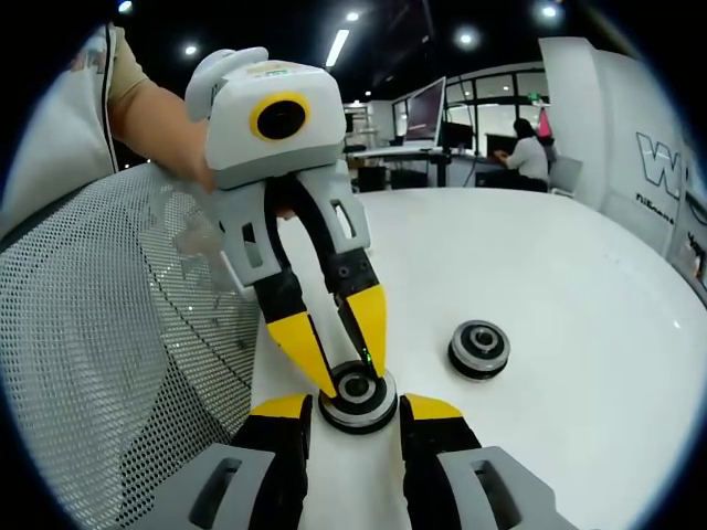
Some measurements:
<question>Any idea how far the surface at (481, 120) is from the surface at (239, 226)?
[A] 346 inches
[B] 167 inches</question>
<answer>B</answer>
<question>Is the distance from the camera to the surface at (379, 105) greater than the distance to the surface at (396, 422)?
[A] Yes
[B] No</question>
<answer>A</answer>
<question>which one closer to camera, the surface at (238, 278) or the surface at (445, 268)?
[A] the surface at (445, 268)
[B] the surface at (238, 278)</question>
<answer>B</answer>
